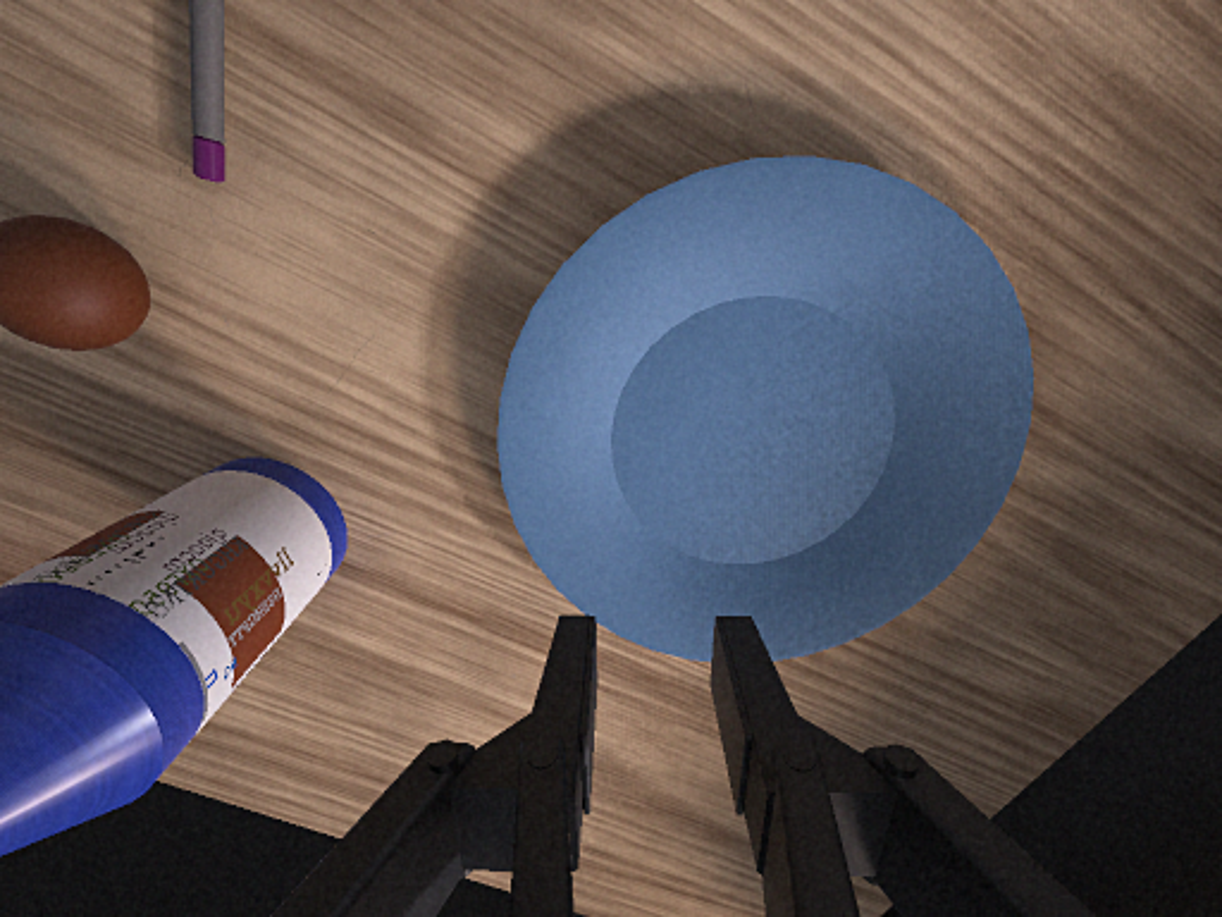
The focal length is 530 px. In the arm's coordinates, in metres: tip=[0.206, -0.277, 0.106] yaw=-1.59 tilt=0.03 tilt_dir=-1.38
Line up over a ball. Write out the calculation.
Ball: pixel (68, 285)
Going straight down, the gripper lands at: (632, 462)
Error right in the picture: about -0.177 m
Error up in the picture: about 0.075 m
Picture right, in the arm's axes = (cos(yaw), sin(yaw)) = (cos(-1.59), sin(-1.59)) = (-0.019, -1.000)
Picture up, in the arm's axes = (-sin(yaw), cos(yaw)) = (1.000, -0.019)
Move = error right * picture right + error up * picture up = -0.177 * (-0.019, -1.000) + 0.075 * (1.000, -0.019) = (0.078, 0.176) m
Target = tip + move = (0.206, -0.277) + (0.078, 0.176) = (0.284, -0.101) m
Distance to move = sqrt(0.078^2 + 0.176^2) = 0.193 m
Already lined up (within 0.02 m)? 0.193 >= 0.02, so no
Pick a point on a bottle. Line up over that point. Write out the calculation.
Bottle: pixel (149, 636)
Going straight down, the gripper lands at: (632, 462)
Error right in the picture: about -0.134 m
Error up in the picture: about -0.012 m
Picture right, in the arm's axes = (cos(yaw), sin(yaw)) = (cos(-1.59), sin(-1.59)) = (-0.019, -1.000)
Picture up, in the arm's axes = (-sin(yaw), cos(yaw)) = (1.000, -0.019)
Move = error right * picture right + error up * picture up = -0.134 * (-0.019, -1.000) + (-0.012) * (1.000, -0.019) = (-0.009, 0.134) m
Target = tip + move = (0.206, -0.277) + (-0.009, 0.134) = (0.197, -0.143) m
Distance to move = sqrt((-0.009)^2 + 0.134^2) = 0.134 m
Already lined up (within 0.02 m)? 0.134 >= 0.02, so no
